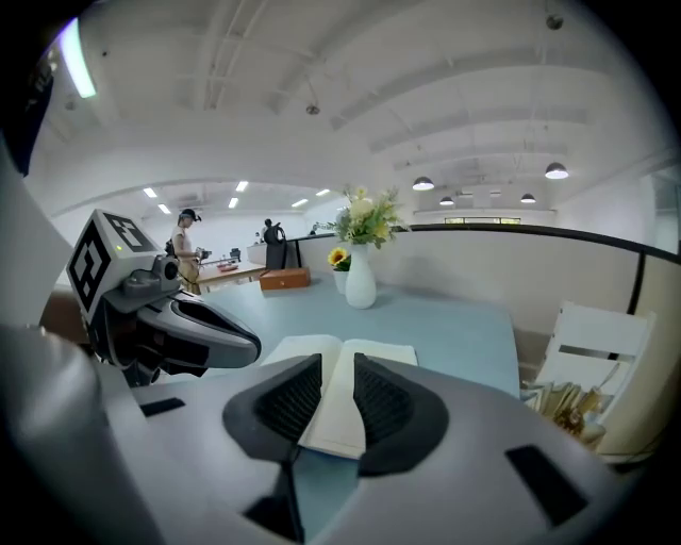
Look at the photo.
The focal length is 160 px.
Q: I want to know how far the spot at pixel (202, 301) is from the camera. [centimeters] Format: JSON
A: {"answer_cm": 14.1}
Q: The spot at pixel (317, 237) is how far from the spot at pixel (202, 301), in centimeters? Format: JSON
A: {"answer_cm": 94.1}
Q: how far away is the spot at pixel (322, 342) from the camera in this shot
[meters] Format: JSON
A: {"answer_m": 0.325}
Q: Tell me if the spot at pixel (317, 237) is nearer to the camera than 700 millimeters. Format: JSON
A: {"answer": false}
